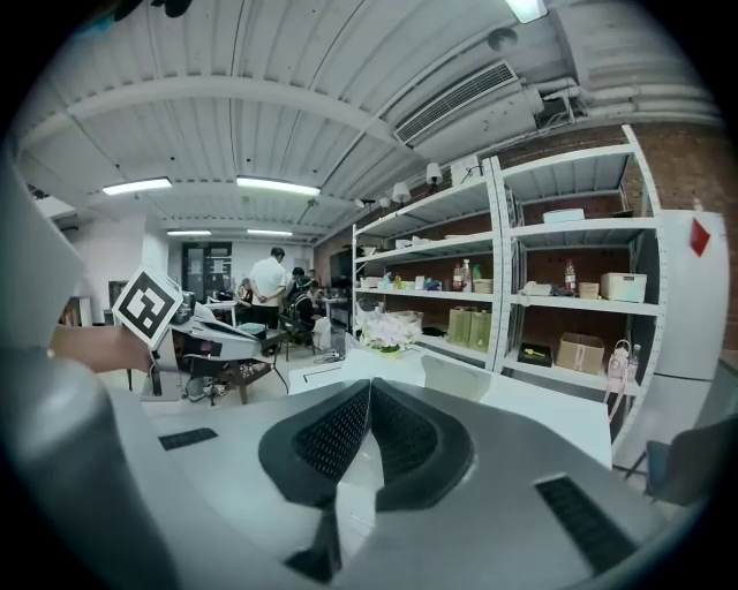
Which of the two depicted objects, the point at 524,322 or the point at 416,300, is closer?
the point at 524,322

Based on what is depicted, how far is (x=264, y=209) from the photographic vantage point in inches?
143.72

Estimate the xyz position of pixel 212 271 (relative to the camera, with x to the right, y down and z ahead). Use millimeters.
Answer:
(-5374, -847, 4801)

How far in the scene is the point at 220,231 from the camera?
4.238m

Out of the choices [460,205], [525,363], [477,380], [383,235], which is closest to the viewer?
[477,380]

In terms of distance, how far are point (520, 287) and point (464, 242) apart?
0.717m

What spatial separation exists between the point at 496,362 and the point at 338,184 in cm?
339.0

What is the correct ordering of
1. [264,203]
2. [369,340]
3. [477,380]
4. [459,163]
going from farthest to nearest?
[264,203], [459,163], [369,340], [477,380]

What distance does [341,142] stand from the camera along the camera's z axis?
5.851ft

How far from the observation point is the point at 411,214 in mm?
1797

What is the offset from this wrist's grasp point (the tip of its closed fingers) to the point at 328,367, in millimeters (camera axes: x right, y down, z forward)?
(-146, 213, 511)

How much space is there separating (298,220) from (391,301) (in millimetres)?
3759

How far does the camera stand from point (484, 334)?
1107 millimetres

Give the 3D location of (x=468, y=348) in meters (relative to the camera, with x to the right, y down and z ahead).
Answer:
(0.760, 0.403, 1.202)

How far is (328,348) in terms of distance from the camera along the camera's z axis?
9.279ft

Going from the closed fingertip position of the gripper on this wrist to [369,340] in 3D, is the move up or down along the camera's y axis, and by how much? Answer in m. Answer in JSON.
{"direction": "down", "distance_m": 0.089}

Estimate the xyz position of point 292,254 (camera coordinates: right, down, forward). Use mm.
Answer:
(-2616, -1428, 5589)

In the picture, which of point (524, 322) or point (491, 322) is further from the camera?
point (524, 322)

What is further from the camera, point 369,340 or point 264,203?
point 264,203

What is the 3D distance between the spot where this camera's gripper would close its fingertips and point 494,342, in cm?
126.6

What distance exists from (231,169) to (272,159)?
0.763 m

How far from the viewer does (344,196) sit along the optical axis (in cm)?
328.9

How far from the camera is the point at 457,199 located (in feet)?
4.435

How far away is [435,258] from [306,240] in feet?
15.585

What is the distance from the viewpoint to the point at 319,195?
3.140 m

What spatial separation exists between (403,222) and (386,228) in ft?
0.956

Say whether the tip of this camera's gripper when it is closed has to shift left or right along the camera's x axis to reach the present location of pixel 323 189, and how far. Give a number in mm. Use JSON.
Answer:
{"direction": "left", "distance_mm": 861}
